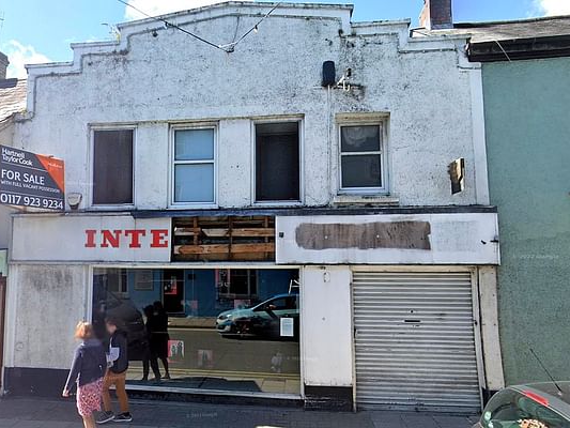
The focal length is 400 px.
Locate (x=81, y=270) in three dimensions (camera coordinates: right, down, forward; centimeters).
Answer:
(-363, 100, 708)

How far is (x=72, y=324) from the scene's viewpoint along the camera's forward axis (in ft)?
23.1

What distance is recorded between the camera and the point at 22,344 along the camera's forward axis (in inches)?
280

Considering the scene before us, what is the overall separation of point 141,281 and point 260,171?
9.76 ft

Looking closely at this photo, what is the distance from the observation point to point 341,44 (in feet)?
23.4

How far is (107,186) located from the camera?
24.5ft

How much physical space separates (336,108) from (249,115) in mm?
1519

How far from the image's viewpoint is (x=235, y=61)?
723 cm

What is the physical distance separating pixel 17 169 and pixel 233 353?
484cm

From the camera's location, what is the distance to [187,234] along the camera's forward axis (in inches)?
277

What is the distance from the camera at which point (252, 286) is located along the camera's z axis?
7.18 metres

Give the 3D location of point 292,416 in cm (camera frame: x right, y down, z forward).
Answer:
(11, 319, 636)

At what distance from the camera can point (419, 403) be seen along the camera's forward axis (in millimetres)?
6591

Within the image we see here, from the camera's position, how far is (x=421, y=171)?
6.83 m

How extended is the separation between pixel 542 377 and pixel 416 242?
2816mm

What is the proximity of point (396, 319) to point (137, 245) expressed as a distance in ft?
15.1

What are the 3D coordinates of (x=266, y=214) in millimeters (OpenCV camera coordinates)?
(-314, 8, 6860)

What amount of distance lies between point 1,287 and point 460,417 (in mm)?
8208
